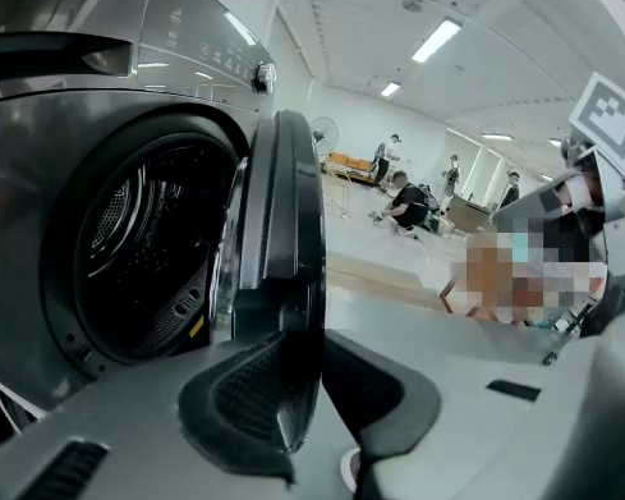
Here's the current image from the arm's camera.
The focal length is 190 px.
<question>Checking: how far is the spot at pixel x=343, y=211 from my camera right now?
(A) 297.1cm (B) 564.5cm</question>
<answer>A</answer>
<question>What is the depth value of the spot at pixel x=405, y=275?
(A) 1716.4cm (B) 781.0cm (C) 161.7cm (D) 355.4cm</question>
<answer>C</answer>
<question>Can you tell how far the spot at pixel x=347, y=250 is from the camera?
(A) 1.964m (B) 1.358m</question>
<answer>A</answer>
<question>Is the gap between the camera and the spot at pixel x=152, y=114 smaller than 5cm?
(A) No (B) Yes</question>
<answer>A</answer>
